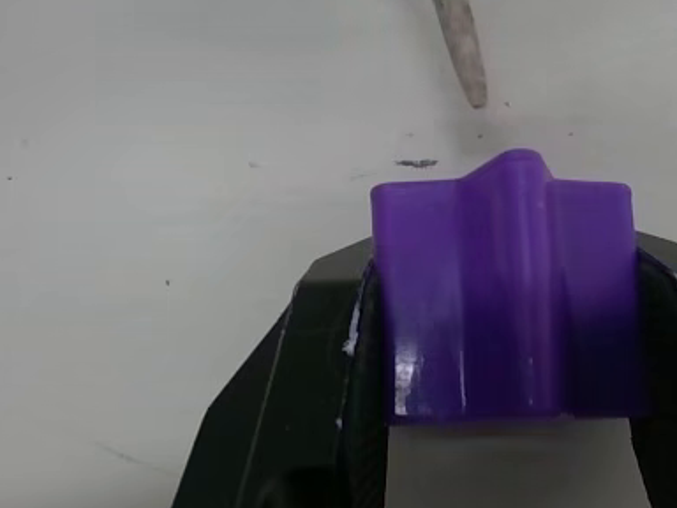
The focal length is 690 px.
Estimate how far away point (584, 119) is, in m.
0.109
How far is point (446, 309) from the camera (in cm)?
8.0
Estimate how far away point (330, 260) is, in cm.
8.6
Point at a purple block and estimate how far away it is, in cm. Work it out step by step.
Pixel: (506, 263)
Edges: (499, 155), (516, 417)
Size in pixels = √((516 - 499)² + (417 - 155)²) = 263 px
Real size ≈ 2.9 cm
Distance from the camera = focal length · real size / size in pixels = 690 · 2.9 / 263 = 7.6 cm
